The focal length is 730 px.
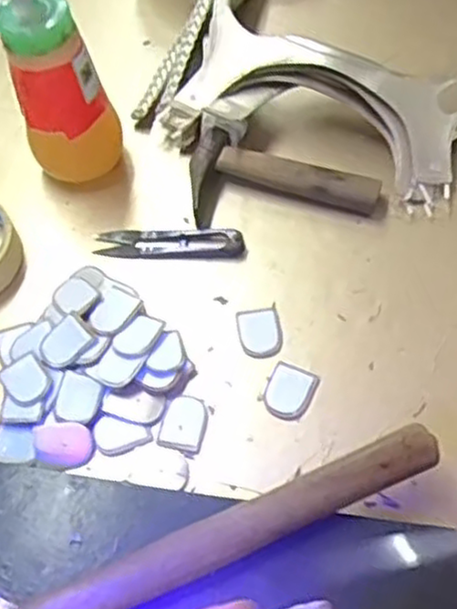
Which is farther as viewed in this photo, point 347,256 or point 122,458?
point 347,256

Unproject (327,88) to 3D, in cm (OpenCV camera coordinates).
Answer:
(6.9, -15.2, 51.5)

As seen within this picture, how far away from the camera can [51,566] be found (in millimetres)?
364

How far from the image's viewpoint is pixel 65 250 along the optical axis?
50.5 cm

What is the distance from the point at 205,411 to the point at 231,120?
0.689 feet

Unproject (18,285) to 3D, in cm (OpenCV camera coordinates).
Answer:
(-14.1, -1.3, 49.4)

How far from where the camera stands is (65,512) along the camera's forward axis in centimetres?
38.2

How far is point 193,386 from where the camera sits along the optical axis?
441mm

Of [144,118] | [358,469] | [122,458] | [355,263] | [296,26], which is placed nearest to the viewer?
[358,469]

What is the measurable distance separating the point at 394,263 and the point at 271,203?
0.096 metres

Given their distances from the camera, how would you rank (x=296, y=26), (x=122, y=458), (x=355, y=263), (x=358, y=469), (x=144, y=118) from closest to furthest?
(x=358, y=469), (x=122, y=458), (x=355, y=263), (x=144, y=118), (x=296, y=26)

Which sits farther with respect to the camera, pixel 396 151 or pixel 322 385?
pixel 396 151

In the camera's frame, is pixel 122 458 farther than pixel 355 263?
No

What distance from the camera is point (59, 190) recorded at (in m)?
0.530

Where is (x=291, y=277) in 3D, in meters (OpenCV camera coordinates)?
(0.041, -0.018, 0.477)

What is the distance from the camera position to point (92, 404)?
43.2 centimetres

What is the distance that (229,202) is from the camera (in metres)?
0.516

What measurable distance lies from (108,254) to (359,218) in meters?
0.173

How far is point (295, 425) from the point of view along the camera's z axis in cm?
42.4

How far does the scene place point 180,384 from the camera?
0.439 meters

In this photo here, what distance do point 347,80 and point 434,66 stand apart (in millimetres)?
111

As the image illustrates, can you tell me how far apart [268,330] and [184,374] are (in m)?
0.060

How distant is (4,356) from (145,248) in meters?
0.116
